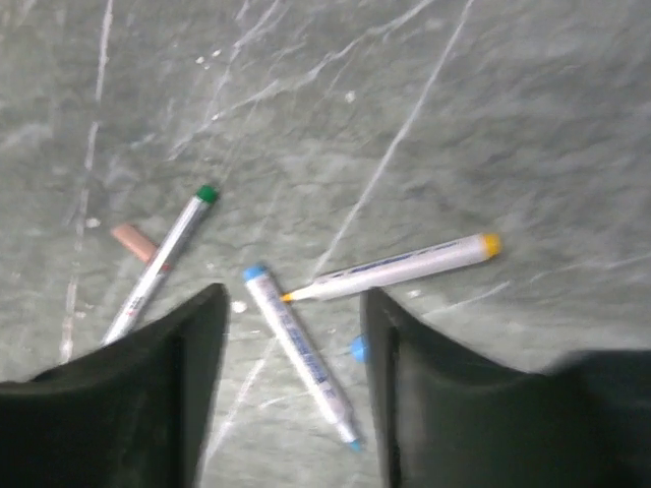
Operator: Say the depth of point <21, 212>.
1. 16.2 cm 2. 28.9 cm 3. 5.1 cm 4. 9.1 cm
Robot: 2
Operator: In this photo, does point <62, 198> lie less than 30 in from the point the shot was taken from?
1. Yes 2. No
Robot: 1
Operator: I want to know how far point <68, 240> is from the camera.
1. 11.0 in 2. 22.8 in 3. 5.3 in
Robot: 1
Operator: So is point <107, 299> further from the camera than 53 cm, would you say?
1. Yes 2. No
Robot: 2
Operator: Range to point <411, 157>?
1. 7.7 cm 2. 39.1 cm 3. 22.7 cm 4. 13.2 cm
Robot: 3
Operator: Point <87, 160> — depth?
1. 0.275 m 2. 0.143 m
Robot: 1
